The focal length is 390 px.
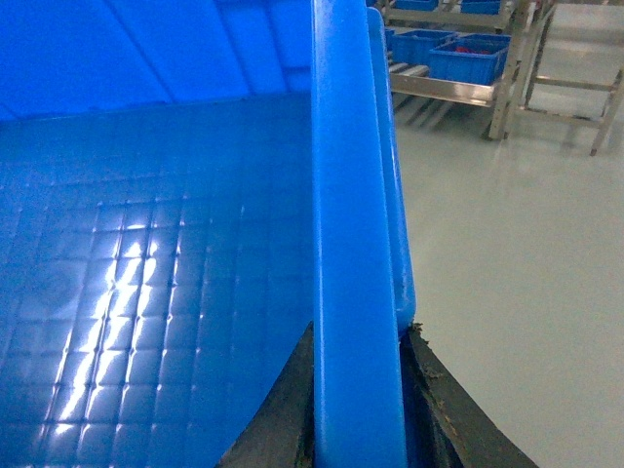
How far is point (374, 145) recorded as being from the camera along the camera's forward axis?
0.09 metres

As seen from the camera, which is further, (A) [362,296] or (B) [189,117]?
(B) [189,117]

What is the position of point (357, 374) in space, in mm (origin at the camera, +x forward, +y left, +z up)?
(69, -7, -24)

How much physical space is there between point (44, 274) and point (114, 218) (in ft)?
0.19

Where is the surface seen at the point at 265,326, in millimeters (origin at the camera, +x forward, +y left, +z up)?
(228, 31, -49)

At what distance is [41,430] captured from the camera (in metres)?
0.23

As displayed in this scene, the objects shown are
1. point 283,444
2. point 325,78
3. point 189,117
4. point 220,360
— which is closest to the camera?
point 283,444

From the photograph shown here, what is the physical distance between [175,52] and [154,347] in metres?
0.19

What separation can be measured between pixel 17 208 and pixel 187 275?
0.16 metres

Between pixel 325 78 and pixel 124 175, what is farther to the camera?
pixel 124 175

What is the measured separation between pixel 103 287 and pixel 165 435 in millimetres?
105

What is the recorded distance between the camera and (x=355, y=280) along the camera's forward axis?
7.6 centimetres

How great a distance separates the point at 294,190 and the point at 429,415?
0.21 m

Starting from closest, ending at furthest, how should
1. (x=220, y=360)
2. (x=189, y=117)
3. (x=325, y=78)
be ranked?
(x=325, y=78)
(x=220, y=360)
(x=189, y=117)

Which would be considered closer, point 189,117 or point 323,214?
point 323,214

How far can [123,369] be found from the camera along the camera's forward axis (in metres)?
0.23

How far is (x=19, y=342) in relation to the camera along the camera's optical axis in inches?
10.00

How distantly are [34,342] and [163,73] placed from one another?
20.0 centimetres

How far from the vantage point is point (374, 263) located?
0.08 m

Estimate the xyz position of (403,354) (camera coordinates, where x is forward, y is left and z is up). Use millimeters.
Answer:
(80, -17, -23)

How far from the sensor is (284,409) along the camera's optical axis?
0.07 m

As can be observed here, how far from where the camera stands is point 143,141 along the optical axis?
0.966 feet

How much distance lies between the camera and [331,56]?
9.7 centimetres
